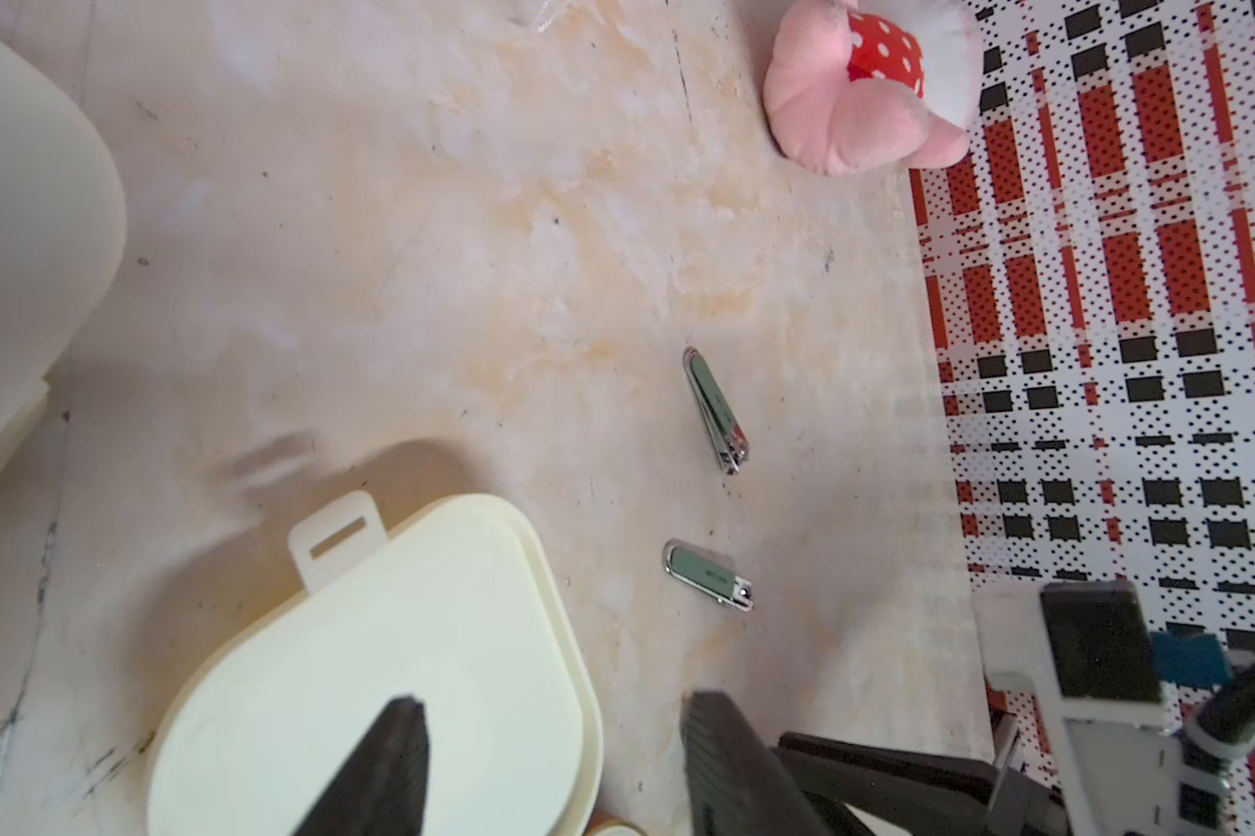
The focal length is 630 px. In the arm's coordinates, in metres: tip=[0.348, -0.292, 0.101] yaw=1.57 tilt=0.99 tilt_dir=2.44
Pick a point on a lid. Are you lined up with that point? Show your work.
Lid: at (430, 614)
Spot straight below the gripper: (320, 655)
Error right in the picture ≈ 0.030 m
Error up in the picture ≈ 0.007 m
Picture right, in the arm's axes = (cos(yaw), sin(yaw)) = (cos(1.57), sin(1.57)) = (0.001, 1.000)
Picture up, in the arm's axes = (-sin(yaw), cos(yaw)) = (-1.000, 0.001)
Move = error right × picture right + error up × picture up = 0.030 × (0.001, 1.000) + 0.007 × (-1.000, 0.001) = (-0.007, 0.030) m
Target = tip + move = (0.348, -0.292) + (-0.007, 0.030) = (0.341, -0.262) m
Distance to move = √((-0.007)² + 0.030²) = 0.031 m
Lined up (within 0.02 m)? 0.031 ≥ 0.02, so no
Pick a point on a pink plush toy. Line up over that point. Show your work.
Pink plush toy: at (871, 90)
Spot straight below the gripper: (320, 655)
Error right in the picture ≈ 0.227 m
Error up in the picture ≈ 0.221 m
Picture right, in the arm's axes = (cos(yaw), sin(yaw)) = (cos(1.57), sin(1.57)) = (0.001, 1.000)
Picture up, in the arm's axes = (-sin(yaw), cos(yaw)) = (-1.000, 0.001)
Move = error right × picture right + error up × picture up = 0.227 × (0.001, 1.000) + 0.221 × (-1.000, 0.001) = (-0.221, 0.227) m
Target = tip + move = (0.348, -0.292) + (-0.221, 0.227) = (0.127, -0.065) m
Distance to move = √((-0.221)² + 0.227²) = 0.317 m
Lined up to begin with (within 0.02 m)? 0.317 ≥ 0.02, so no
